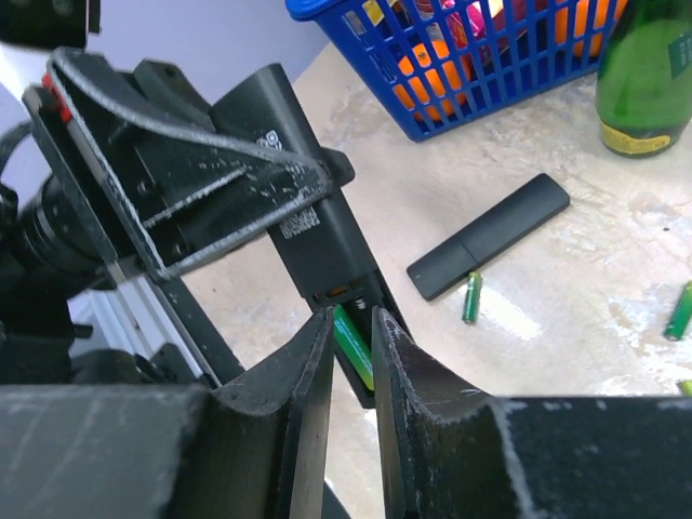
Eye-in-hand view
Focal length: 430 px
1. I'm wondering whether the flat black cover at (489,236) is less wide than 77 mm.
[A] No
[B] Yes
[B]
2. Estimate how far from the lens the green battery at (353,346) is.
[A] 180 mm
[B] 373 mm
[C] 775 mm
[A]
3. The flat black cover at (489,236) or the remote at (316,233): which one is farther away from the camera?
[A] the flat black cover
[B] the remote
[A]
